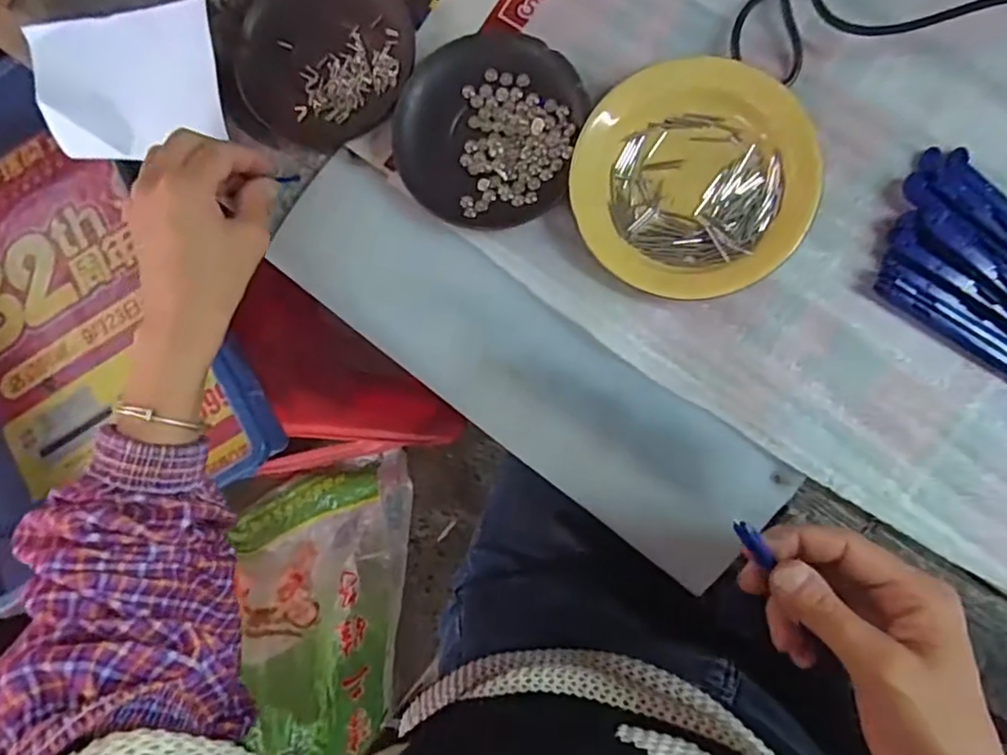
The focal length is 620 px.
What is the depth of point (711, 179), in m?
0.334
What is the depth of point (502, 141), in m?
0.375
